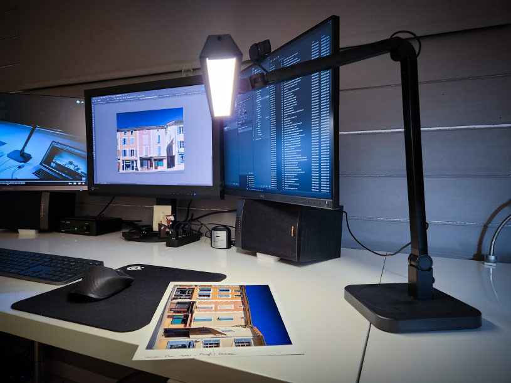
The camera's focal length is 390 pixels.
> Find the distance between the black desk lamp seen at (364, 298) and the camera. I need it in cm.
approximately 61.9 cm
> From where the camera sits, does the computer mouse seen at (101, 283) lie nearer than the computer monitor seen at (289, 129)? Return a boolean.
true
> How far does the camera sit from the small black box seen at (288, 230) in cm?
approximately 85.2 cm
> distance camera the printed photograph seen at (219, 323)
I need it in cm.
approximately 56.5 cm
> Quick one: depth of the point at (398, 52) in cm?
approximately 58.9 cm
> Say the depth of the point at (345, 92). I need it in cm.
approximately 104.9 cm
